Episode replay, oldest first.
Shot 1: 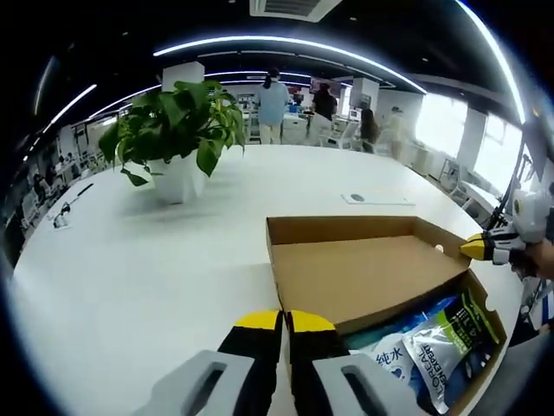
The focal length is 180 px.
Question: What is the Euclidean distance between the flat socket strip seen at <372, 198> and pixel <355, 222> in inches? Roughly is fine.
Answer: I'd say 11 inches.

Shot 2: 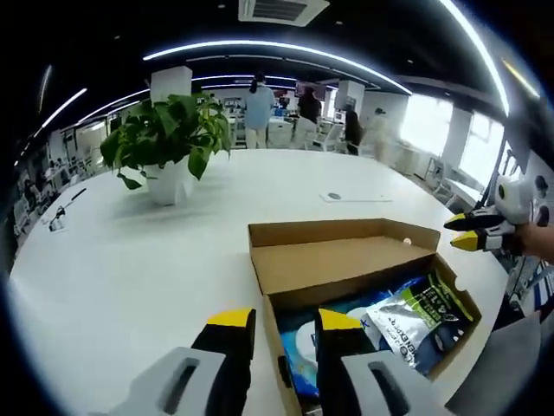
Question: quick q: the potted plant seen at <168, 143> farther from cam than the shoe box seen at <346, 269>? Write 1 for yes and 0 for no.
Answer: 1

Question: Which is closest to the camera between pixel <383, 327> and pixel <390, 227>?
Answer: Pretty sure it's pixel <383, 327>.

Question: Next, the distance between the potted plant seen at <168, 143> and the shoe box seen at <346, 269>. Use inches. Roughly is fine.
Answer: Close to 16 inches.

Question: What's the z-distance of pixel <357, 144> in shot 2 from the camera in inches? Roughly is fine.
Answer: Roughly 102 inches from the viewpoint.

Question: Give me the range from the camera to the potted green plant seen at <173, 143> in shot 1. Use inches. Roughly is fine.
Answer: 11 inches, roughly.

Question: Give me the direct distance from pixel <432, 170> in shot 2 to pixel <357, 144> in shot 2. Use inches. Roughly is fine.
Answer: They're about 99 inches apart.

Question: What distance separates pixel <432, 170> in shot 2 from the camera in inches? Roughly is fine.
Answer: The depth is 127 inches.

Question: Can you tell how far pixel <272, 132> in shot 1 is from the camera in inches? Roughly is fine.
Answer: Its depth is about 98 inches.

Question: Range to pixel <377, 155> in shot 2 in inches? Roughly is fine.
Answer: Approximately 122 inches.

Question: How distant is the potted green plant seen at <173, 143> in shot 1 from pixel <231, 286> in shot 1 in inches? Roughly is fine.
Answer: I'd say 11 inches.

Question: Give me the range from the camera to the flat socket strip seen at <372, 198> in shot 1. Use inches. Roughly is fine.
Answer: The depth is 20 inches.

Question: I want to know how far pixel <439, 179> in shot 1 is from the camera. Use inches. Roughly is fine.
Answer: Looks like 127 inches.

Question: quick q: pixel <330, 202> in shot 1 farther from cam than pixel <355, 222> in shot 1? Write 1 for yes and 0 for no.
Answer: 1

